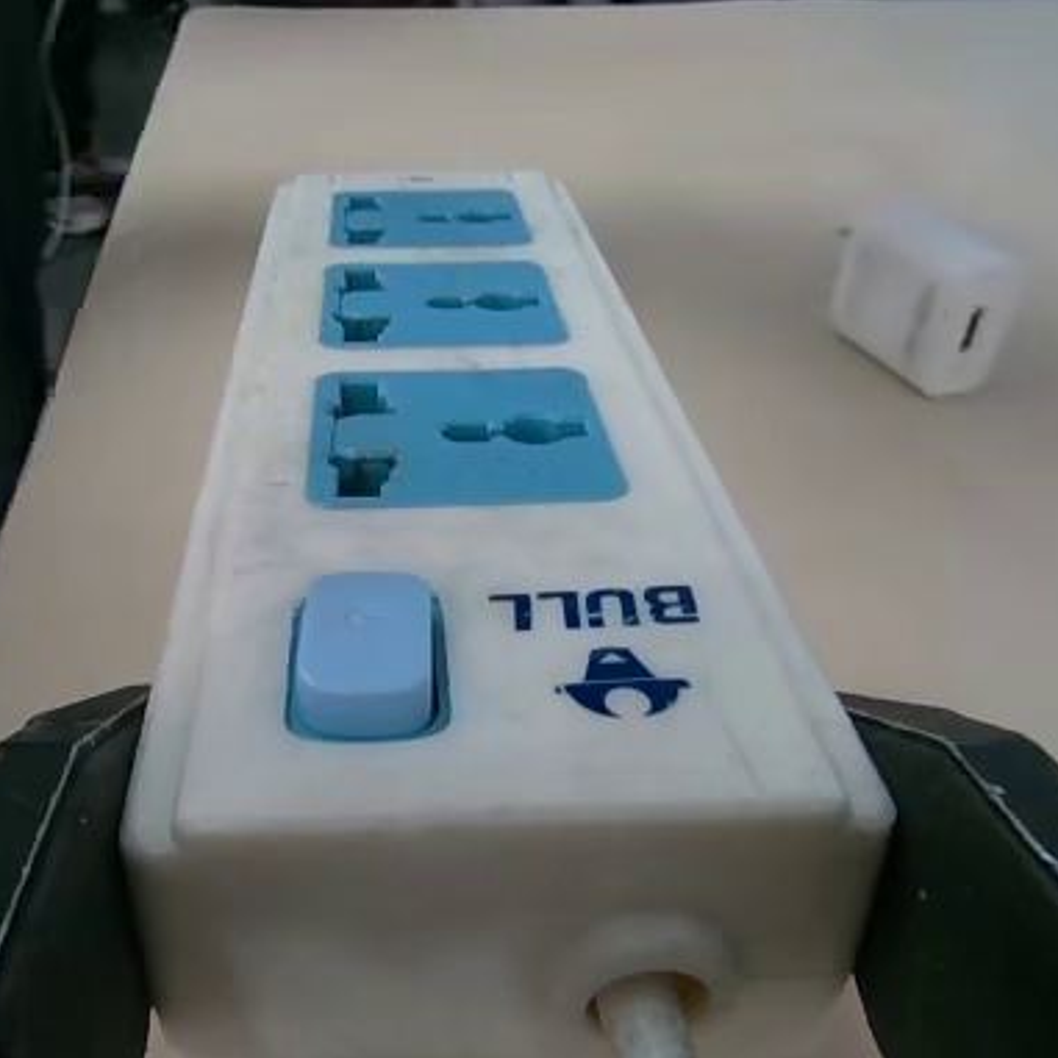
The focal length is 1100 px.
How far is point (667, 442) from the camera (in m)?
0.12
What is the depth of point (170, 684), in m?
0.09
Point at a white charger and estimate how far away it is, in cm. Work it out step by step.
Position in the image: (928, 301)
Edges: (843, 257), (1004, 344)
Apparent size = sqrt((1004 - 843)^2 + (344 - 257)^2) = 183 px
Real size ≈ 4.9 cm
Distance from the camera = focal length * real size / apparent size = 1100 * 4.9 / 183 = 29.5 cm
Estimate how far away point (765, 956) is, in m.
0.08
